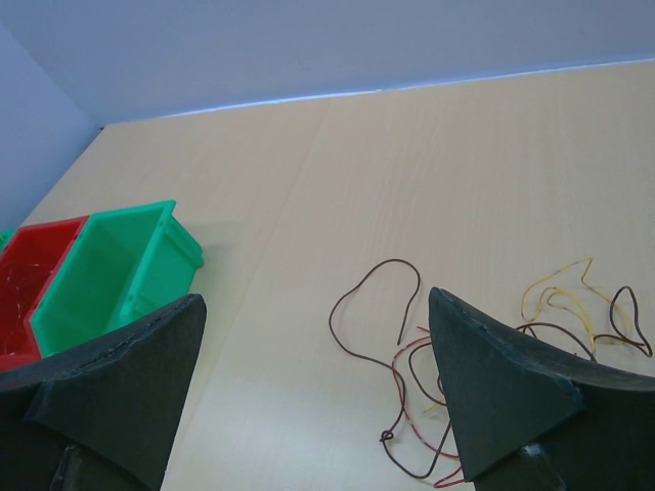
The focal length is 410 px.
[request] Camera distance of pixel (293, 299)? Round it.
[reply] Approximately 16 in
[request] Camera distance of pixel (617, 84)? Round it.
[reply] Approximately 18 in
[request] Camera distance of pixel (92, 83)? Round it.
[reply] Approximately 29 in
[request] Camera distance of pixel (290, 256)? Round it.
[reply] Approximately 18 in
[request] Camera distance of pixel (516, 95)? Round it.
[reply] Approximately 19 in
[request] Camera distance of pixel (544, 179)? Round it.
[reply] Approximately 16 in
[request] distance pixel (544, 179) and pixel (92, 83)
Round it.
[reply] Approximately 31 in
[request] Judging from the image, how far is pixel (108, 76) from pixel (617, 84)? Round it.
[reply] Approximately 31 in
